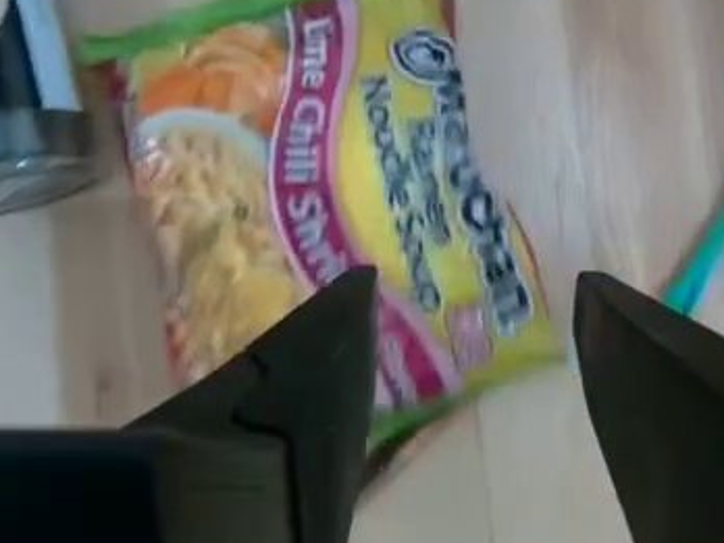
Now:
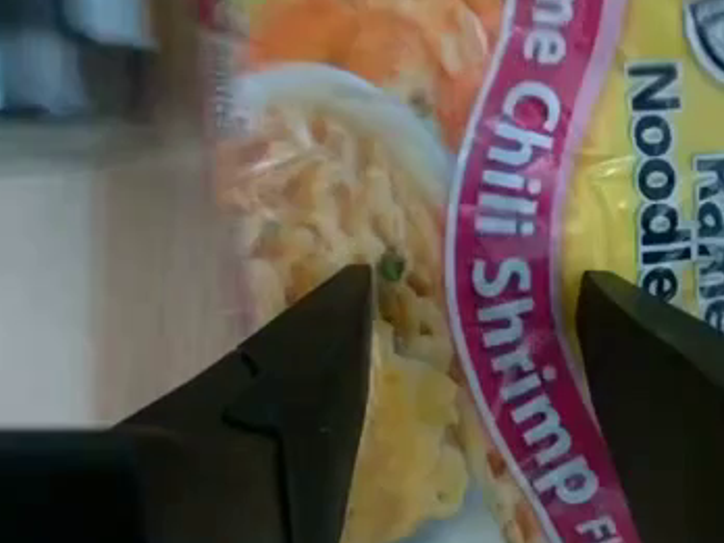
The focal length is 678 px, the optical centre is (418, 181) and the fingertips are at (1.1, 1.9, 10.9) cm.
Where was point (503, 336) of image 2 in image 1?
[311, 241]
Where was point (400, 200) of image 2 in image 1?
[241, 175]
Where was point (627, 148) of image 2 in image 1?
[364, 124]
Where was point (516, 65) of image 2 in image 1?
[298, 90]
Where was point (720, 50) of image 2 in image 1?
[411, 64]
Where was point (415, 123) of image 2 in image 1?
[244, 131]
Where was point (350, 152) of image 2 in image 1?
[209, 154]
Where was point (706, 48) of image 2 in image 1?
[403, 64]
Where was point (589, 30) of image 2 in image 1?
[337, 65]
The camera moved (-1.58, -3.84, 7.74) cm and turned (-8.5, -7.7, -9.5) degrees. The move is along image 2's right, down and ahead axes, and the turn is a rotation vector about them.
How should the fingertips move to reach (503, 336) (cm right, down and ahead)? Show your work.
Same point in image 1: (311, 241)
Lens distortion: small
With the camera's turn undone = (311, 241) rotated by (8.5, 7.7, 9.5) degrees = (403, 130)
Shift in y = 130 - 336 = -206 px
Pixels from centre = 130 - 181 = -51 px
Depth = (focal length · move down - pixels from centre · move ahead) / shift = (678 · (-3.84) - (-51) · 7.74) / (-206) = (-2603.52 - (-394.74)) / (-206) = -2208.78 / (-206) = 10.7 cm
Right of the camera = (x - centre x) · depth / focal length = (503 - 418) · 10.7 / 678 = 1.3 cm
Down from the camera = (y - centre y) · depth / focal length = (336 - 181) · 10.7 / 678 = 2.4 cm
Offset = (right, down, depth) - fingertips = (1.3, 2.4, 10.7) - (1.1, 1.9, 10.9) = (0.2, 0.5, -0.2) cm
Would closing now pinch that exact spot? yes
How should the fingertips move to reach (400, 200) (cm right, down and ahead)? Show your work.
Same point in image 1: (241, 175)
Lens distortion: small
With the camera's turn undone = (241, 175) rotated by (8.5, 7.7, 9.5) degrees = (345, 54)
Shift in y = 54 - 200 = -146 px
Pixels from centre = 54 - 181 = -127 px
Depth = (focal length · move down - pixels from centre · move ahead) / shift = (678 · (-3.84) - (-127) · 7.74) / (-146) = (-2603.52 - (-982.98)) / (-146) = -1620.54 / (-146) = 11.1 cm
Right of the camera = (x - centre x) · depth / focal length = (400 - 418) · 11.1 / 678 = -0.3 cm
Down from the camera = (y - centre y) · depth / focal length = (200 - 181) · 11.1 / 678 = 0.3 cm
Offset = (right, down, depth) - fingertips = (-0.3, 0.3, 11.1) - (1.1, 1.9, 10.9) = (-1.4, -1.6, 0.2) cm
Would closing now pinch that exact spot? maybe
